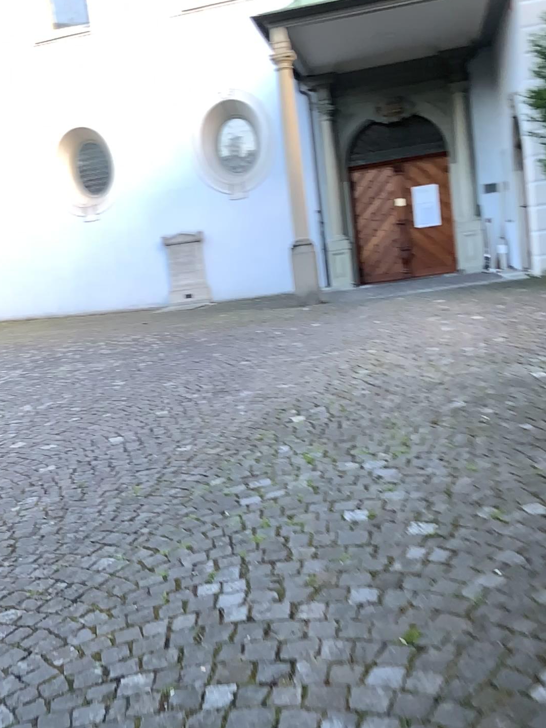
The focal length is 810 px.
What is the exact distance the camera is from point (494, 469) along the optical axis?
11.9 feet

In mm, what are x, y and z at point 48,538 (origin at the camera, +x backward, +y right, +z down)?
(-3628, -1018, 791)

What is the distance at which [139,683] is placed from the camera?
227cm

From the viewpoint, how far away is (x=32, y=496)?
4.35m

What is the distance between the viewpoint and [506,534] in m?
2.94

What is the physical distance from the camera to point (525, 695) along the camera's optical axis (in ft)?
6.58

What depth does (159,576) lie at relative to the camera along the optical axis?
3.00 metres

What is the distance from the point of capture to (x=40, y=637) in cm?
266

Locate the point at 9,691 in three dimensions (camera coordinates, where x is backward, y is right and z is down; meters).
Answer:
(-2.34, -0.77, 0.96)

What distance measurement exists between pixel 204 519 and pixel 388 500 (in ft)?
2.62

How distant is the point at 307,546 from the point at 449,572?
584 millimetres

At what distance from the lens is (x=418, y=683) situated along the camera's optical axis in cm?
210

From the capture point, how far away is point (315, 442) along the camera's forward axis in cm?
451

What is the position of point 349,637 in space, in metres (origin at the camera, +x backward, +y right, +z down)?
(-2.36, 0.22, 0.80)
